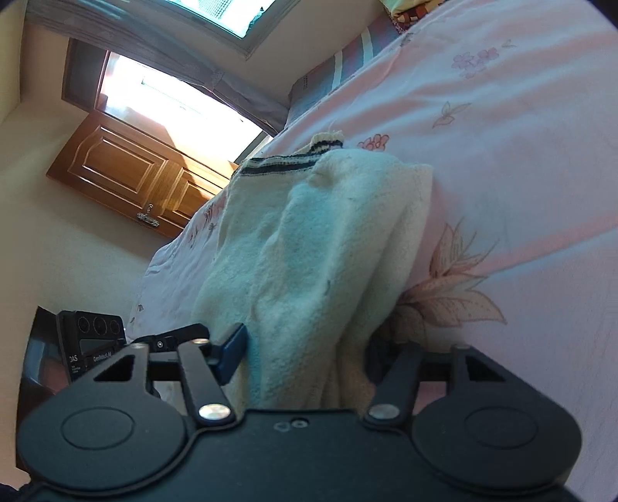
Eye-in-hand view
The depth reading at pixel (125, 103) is 2.10 m.
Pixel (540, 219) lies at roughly 0.10 m from the camera.
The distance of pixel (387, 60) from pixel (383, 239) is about 0.26 m.
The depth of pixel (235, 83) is 1.64 m.
